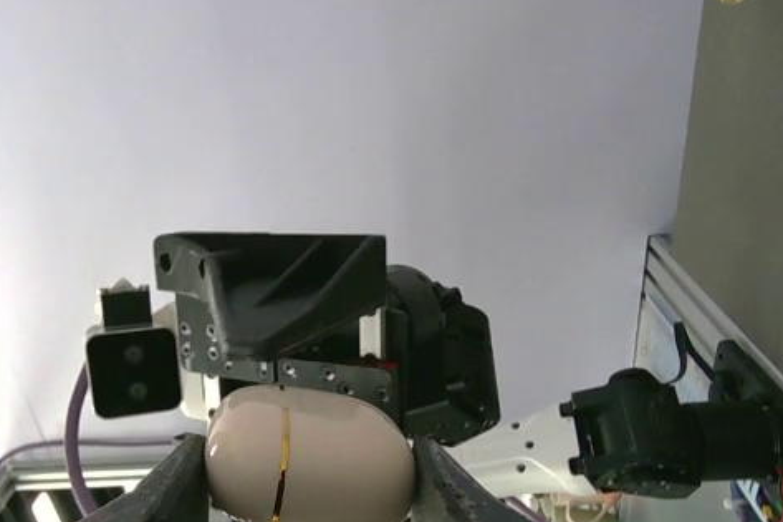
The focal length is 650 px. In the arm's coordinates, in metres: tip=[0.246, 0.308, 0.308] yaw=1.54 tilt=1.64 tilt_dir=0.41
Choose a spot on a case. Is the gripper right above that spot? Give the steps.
Case: at (308, 463)
Going straight down, the gripper lands: right of the picture
Offset right in the picture ≈ -0.017 m
Offset up in the picture ≈ 0.004 m
Picture right, in the arm's axes = (cos(yaw), sin(yaw)) = (cos(1.54), sin(1.54)) = (0.031, 1.000)
Picture up, in the arm's axes = (-sin(yaw), cos(yaw)) = (-1.000, 0.031)
Move = offset right × picture right + offset up × picture up = -0.017 × (0.031, 1.000) + 0.004 × (-1.000, 0.031) = (-0.005, -0.017) m
Target = tip + move = (0.246, 0.308) + (-0.005, -0.017) = (0.241, 0.291) m
Distance to move = √((-0.005)² + (-0.017)²) = 0.018 m
Lined up (within 0.02 m)? 0.018 < 0.02, so yes
